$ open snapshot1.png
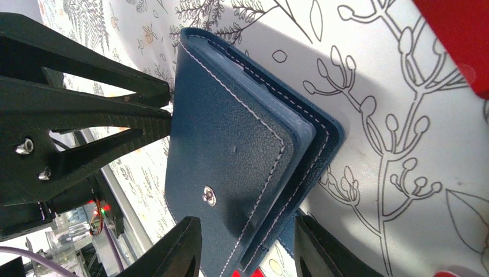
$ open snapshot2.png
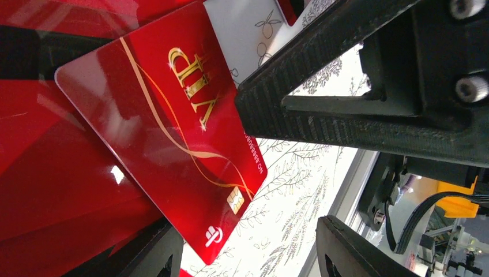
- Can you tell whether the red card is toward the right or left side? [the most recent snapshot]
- Left
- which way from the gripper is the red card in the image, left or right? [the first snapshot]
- Right
